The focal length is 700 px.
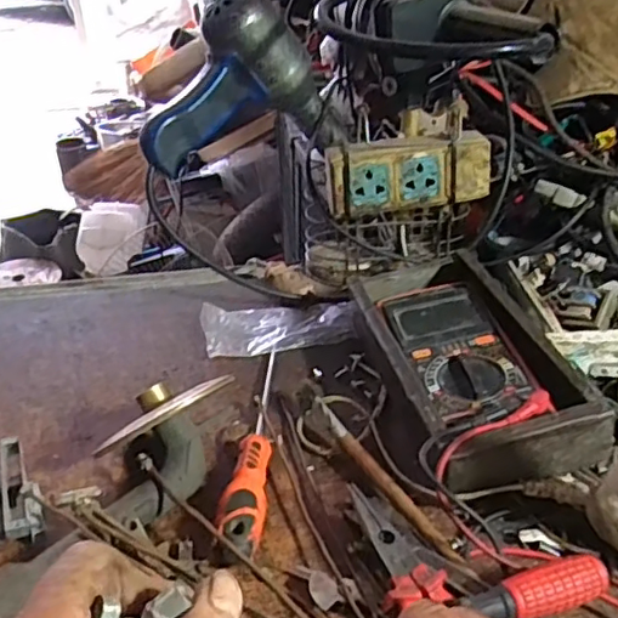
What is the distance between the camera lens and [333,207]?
1.918 ft

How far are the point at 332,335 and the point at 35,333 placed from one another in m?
0.25

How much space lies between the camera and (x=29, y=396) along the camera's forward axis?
518 mm

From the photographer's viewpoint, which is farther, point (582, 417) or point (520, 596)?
point (582, 417)

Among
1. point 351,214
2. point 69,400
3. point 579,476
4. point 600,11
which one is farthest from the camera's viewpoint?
point 600,11

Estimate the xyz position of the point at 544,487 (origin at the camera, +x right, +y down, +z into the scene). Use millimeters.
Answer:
(140, 106, 417)

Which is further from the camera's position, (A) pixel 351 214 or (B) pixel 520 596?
(A) pixel 351 214

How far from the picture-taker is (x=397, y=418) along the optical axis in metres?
0.51

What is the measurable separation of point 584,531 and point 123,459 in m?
0.29

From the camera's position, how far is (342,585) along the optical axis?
374mm

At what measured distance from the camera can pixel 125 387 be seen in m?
0.53

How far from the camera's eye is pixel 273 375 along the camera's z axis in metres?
0.54

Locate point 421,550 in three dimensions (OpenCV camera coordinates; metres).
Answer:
(0.063, 0.135, 0.390)

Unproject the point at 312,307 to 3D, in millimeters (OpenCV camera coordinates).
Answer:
(3, -1, 620)

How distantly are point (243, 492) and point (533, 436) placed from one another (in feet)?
0.57

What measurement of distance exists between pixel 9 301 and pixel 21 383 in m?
0.14

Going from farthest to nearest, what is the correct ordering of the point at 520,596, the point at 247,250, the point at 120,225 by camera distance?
the point at 120,225
the point at 247,250
the point at 520,596

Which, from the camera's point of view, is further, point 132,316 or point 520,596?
point 132,316

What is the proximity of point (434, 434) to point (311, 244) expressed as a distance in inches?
11.72

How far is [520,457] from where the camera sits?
41.4 centimetres

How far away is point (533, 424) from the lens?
1.343 ft

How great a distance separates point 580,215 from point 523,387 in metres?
0.21

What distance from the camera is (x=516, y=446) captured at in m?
0.41
